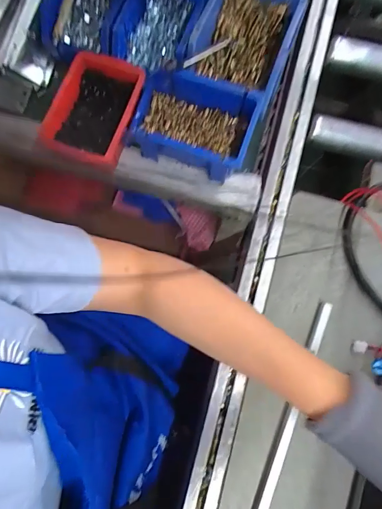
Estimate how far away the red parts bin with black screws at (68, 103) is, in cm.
45.9
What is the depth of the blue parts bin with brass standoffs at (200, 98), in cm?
45.2
